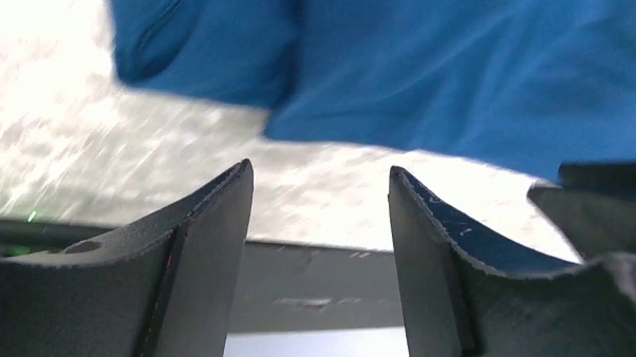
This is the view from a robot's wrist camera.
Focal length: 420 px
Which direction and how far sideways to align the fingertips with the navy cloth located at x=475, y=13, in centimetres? Looks like 8.4 centimetres to the right.
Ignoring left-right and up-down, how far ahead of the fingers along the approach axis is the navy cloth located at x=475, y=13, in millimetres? The navy cloth located at x=475, y=13 is 118 millimetres ahead.
